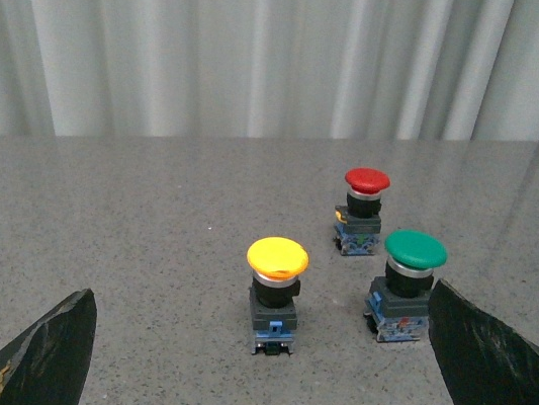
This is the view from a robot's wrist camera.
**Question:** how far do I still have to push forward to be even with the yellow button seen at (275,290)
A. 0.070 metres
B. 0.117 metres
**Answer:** B

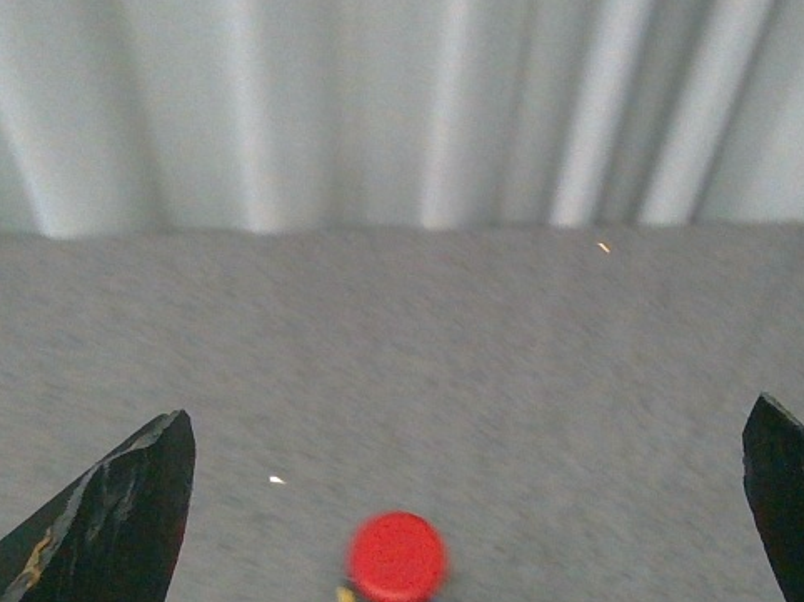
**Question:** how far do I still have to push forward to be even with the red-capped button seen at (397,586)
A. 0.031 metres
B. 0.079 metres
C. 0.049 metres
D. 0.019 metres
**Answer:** B

